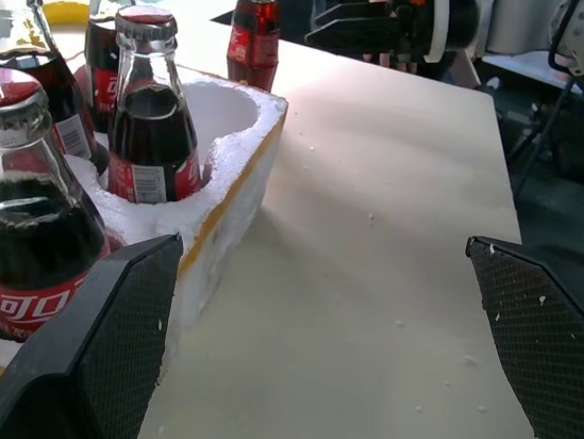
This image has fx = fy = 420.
<question>What is the distance between the camera and point (340, 377)? [m] A rough figure will do.</question>
<answer>0.27 meters</answer>
<question>point (543, 352) or point (178, 397) nearer to camera</question>
<answer>point (543, 352)</answer>
<question>I'd like to know the distance between point (501, 295) and point (136, 168). [m] A rough figure will do.</question>
<answer>0.18 meters</answer>
